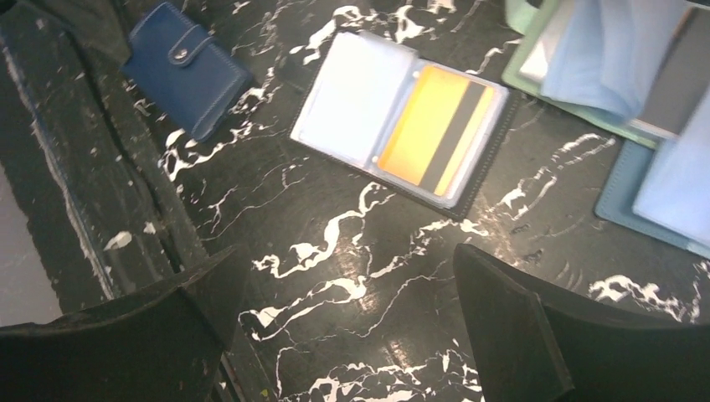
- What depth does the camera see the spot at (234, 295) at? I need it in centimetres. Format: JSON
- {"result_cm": 13.0}
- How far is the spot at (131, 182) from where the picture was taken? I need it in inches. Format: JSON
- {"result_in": 13.1}
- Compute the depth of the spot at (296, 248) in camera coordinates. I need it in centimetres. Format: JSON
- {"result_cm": 29.5}
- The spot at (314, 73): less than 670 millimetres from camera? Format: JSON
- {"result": true}
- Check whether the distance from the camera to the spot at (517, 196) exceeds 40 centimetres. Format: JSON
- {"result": false}
